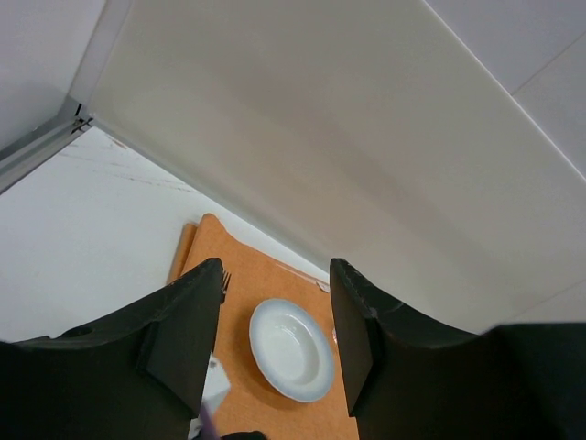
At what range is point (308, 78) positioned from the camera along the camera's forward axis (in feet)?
2.138

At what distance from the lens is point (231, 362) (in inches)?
21.23

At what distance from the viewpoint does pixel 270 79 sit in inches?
25.87

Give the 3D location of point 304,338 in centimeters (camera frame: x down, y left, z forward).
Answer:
(20.6, -1.7, 65.2)

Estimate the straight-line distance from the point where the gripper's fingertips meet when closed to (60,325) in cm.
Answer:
40.6

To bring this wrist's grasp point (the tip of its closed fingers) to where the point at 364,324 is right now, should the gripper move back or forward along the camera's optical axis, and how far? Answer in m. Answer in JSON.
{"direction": "back", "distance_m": 0.064}

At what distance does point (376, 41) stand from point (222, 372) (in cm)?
57.3

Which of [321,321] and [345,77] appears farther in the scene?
[321,321]

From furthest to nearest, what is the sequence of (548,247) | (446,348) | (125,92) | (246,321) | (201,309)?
(548,247), (125,92), (246,321), (201,309), (446,348)

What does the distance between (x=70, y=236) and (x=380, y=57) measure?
577mm

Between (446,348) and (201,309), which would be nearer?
(446,348)

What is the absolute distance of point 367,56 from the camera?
624mm

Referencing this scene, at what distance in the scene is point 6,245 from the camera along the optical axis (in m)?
0.447

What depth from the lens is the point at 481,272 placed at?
90.2 cm

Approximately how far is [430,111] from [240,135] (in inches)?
14.66

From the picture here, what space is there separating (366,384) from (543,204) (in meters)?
0.873

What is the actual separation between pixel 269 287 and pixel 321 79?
403 mm

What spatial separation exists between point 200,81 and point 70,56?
0.218 m

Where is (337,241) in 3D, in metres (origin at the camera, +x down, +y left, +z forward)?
(0.039, -0.102, 0.872)

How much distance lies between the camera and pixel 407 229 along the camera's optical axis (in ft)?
2.751

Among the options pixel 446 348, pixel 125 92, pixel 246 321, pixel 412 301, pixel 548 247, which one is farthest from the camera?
pixel 412 301

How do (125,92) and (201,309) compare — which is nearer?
(201,309)

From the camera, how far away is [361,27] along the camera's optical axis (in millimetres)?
598

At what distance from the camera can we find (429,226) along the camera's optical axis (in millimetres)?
829

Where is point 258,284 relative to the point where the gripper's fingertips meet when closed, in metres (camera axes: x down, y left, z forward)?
(0.098, 0.064, 0.539)

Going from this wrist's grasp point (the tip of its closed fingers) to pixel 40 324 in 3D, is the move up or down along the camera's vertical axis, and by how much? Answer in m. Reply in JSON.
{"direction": "down", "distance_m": 0.099}

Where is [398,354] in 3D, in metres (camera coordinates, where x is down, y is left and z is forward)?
(0.022, -0.018, 0.061)
